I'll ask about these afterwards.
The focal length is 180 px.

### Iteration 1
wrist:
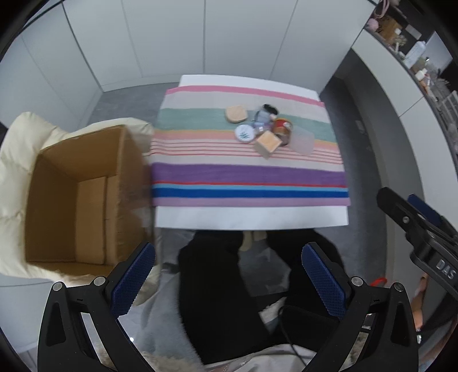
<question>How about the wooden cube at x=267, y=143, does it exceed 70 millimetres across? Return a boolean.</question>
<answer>false</answer>

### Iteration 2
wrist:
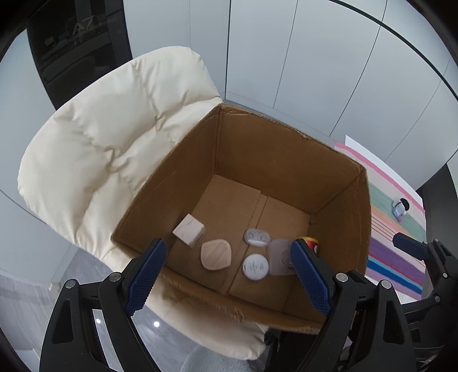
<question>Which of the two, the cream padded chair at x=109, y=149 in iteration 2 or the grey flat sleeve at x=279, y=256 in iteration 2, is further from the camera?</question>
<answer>the grey flat sleeve</answer>
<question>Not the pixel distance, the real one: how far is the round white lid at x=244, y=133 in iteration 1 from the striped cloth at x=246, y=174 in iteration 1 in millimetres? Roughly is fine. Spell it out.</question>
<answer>one hundred twenty millimetres</answer>
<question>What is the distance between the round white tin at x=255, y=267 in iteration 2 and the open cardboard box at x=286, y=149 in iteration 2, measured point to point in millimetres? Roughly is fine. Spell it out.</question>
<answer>two hundred forty-three millimetres</answer>
